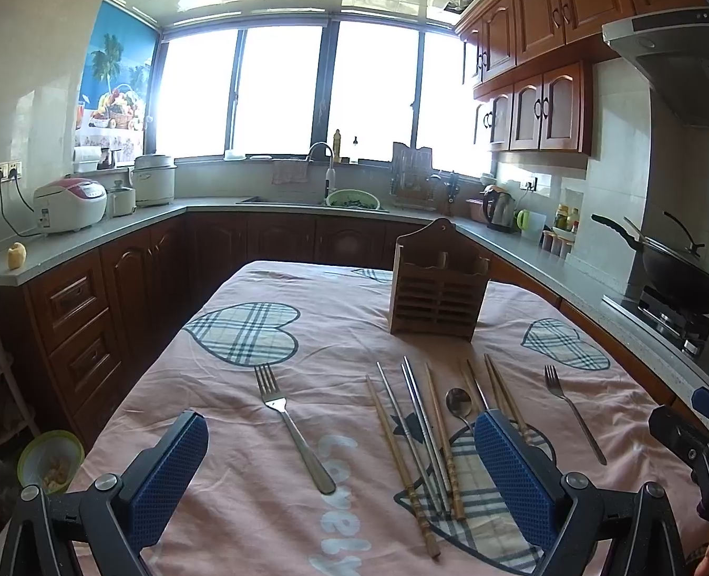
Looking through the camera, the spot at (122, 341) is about 40.7in away.
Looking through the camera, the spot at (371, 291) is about 26.6in away.
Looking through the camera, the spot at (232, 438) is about 10.7in away.
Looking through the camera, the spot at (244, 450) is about 10.2in away.
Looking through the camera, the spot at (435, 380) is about 15.7in away.
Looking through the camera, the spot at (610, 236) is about 34.6in away.
